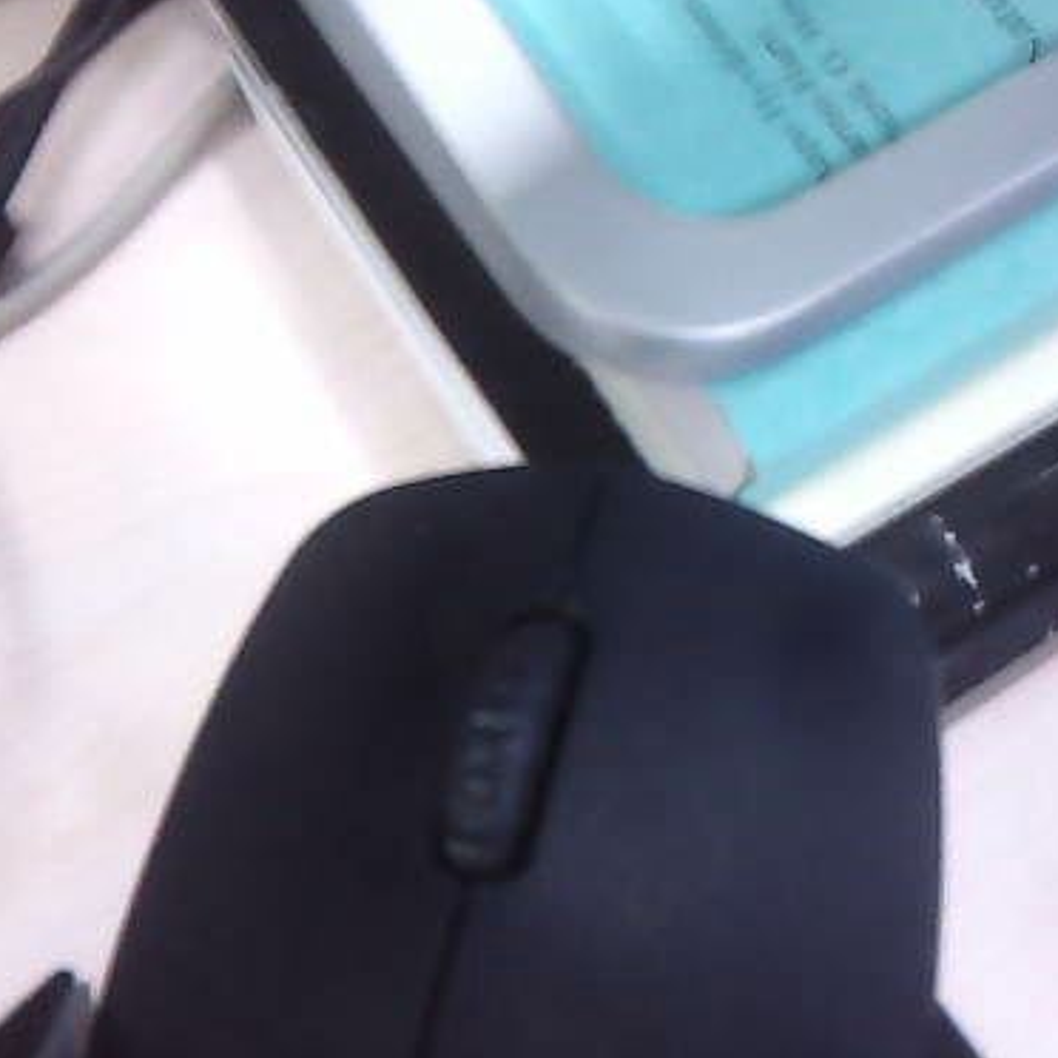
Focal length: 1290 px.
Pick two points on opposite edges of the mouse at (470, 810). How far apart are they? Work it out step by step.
Real size ≈ 6.0 cm
Endpoints: (166, 810), (937, 810)
Size in the image = 937 - 166 = 771 px
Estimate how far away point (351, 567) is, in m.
0.10
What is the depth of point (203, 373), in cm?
29.6
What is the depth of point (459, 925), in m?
0.09
